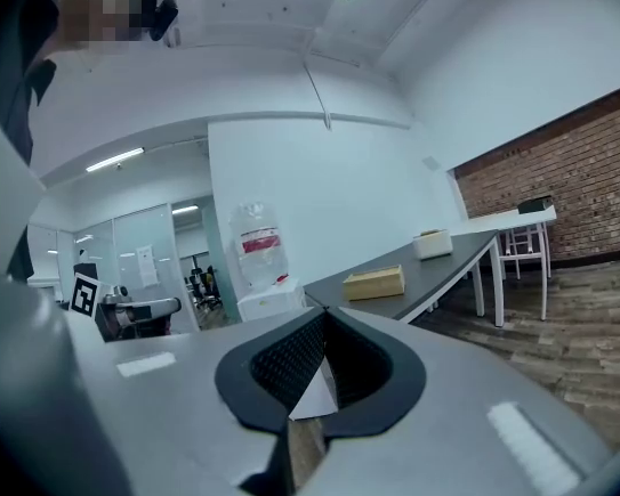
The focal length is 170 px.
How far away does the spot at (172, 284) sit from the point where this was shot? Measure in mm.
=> Around 2545 mm.
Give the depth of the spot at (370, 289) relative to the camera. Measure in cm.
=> Around 61.9 cm.
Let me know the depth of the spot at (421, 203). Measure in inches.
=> Around 61.9 in.
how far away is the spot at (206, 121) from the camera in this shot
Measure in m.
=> Around 1.027 m.
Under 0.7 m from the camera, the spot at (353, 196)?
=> Nope.
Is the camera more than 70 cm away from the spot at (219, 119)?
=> Yep.
